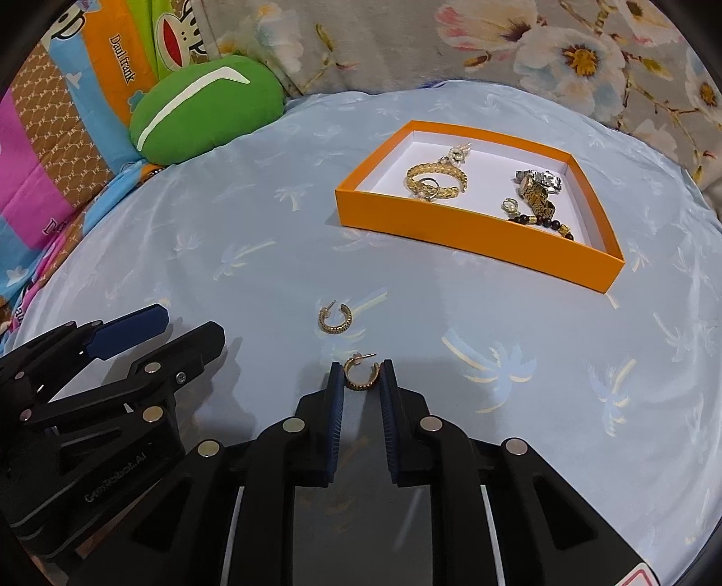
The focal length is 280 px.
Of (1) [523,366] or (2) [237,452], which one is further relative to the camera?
(1) [523,366]

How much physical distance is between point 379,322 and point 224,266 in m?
0.128

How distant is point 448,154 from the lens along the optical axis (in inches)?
10.49

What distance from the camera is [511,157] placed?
0.892 feet

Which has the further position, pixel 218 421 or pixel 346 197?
pixel 346 197

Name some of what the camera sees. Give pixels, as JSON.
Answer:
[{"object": "orange cartoon bedding", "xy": [122, 59]}, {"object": "small gold hoop earring", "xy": [360, 372]}]

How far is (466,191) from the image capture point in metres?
0.229

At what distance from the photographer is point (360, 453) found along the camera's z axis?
10.8 cm

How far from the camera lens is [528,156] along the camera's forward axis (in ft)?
0.852

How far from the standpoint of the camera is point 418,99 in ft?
1.267

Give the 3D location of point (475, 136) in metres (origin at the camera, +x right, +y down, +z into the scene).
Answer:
(0.137, -0.202, 0.275)

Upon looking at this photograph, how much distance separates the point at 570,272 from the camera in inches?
5.79

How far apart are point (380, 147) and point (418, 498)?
0.268m

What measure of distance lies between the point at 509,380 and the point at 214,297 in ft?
0.614

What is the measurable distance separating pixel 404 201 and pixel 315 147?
237 mm

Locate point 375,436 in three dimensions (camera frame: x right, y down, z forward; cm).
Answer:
(0.6, 5.8, 11.2)

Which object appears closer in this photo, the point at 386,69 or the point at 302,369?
the point at 302,369

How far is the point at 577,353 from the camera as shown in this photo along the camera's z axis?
12.2 centimetres
